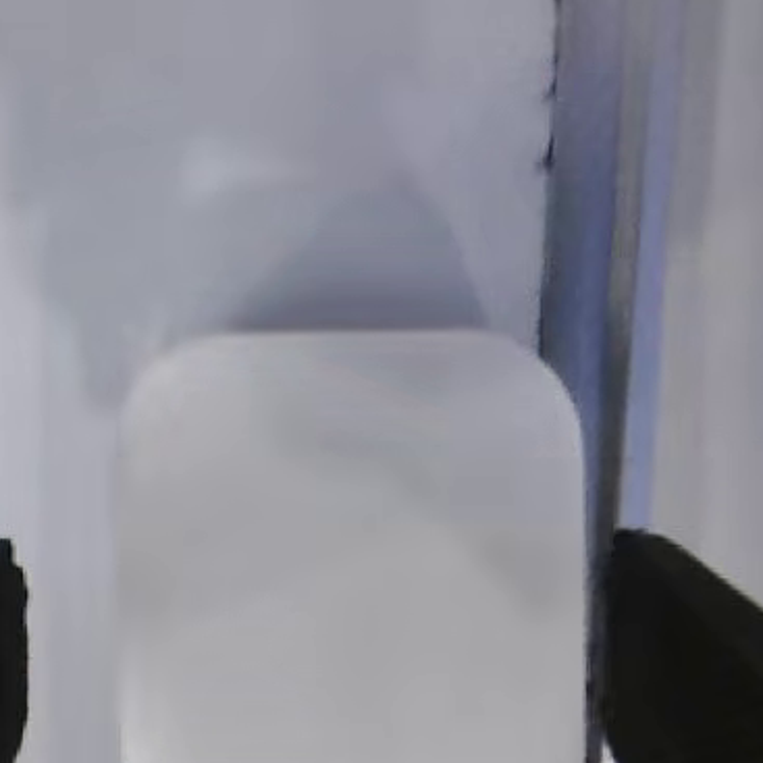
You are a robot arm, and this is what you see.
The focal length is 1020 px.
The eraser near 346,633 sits 2 cm from the gripper's fingertips.
